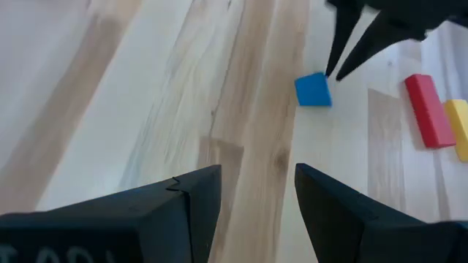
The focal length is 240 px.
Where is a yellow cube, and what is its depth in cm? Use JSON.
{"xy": [455, 106], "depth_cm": 28.8}
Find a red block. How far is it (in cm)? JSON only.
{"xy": [431, 117], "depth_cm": 27.0}
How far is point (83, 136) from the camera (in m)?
0.18
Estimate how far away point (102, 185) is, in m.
0.17
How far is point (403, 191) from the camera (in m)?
0.24
